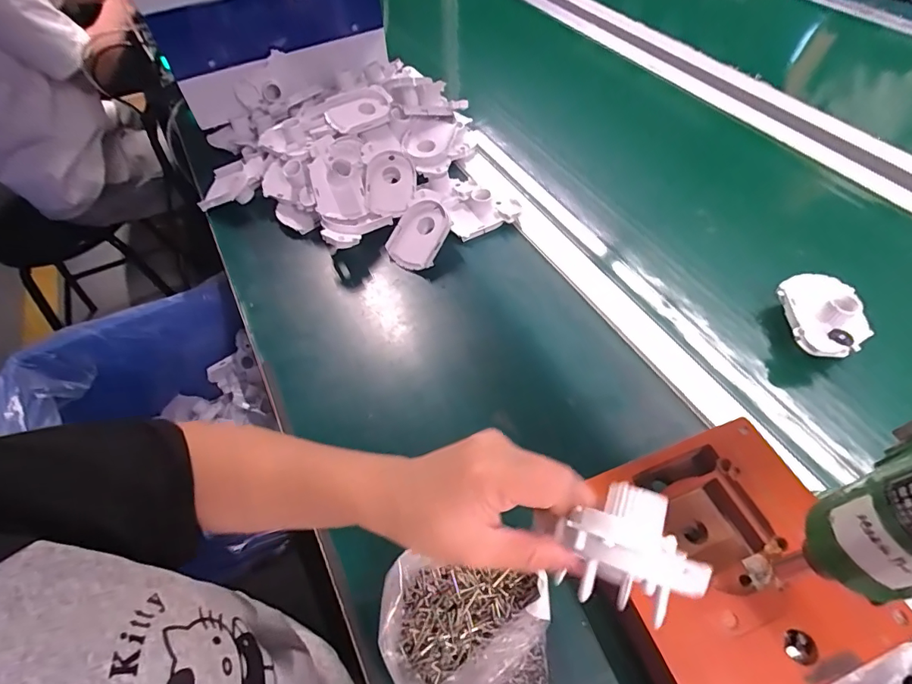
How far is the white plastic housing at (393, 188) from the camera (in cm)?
60.1
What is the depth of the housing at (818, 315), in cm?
44.9
